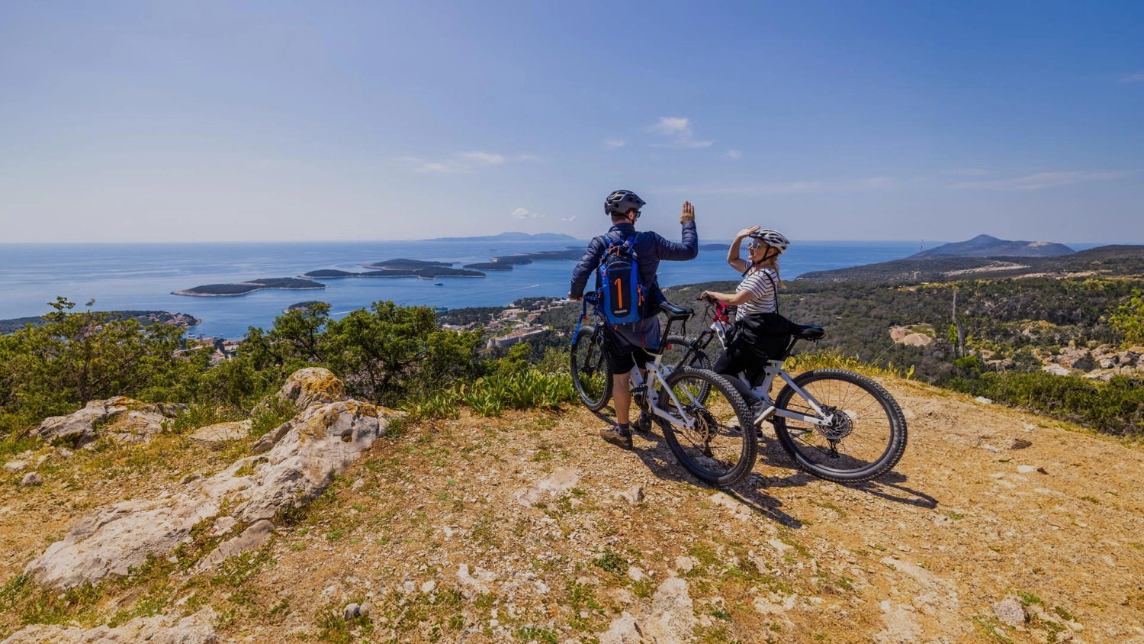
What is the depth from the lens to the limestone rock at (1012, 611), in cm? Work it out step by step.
Edge pixels: (992, 611), (1026, 611)
Physical size across the view ~ 20.9 cm
Size in the image = 1026 - 992 = 34 px
Focal length ~ 420 px
Depth = focal length * physical size / size in the image = 420 * 20.9 / 34 = 258.2 cm
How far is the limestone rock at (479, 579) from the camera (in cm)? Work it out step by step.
Edge pixels: (459, 565), (496, 578)
Physical size across the view ~ 26.7 cm
Size in the image = sqrt((496 - 459)**2 + (578 - 565)**2) = 39 px
Depth = focal length * physical size / size in the image = 420 * 26.7 / 39 = 287.5 cm
